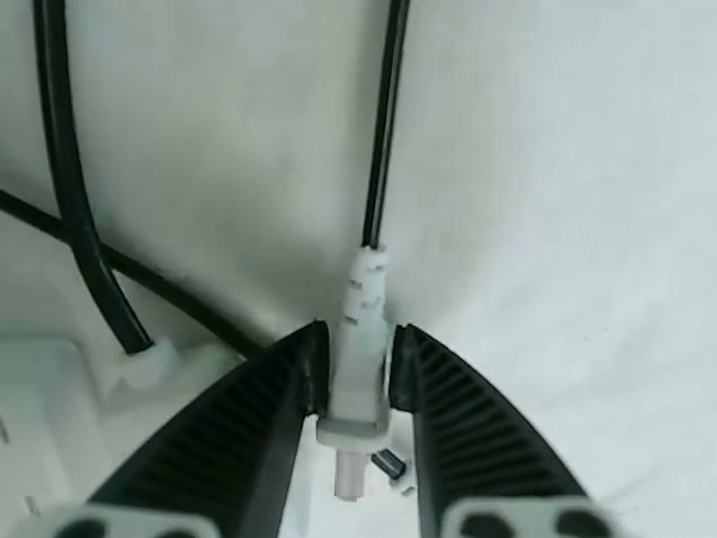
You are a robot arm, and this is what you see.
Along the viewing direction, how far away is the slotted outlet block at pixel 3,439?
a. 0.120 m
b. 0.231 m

a

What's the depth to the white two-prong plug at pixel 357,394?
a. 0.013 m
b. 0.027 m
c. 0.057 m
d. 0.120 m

d

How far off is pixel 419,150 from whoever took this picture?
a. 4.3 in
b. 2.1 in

a

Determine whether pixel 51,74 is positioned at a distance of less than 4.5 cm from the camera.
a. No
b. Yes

a

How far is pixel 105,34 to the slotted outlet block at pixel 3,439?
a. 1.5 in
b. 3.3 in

b

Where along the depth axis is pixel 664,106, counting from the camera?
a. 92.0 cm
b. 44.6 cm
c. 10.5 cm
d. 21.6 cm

c

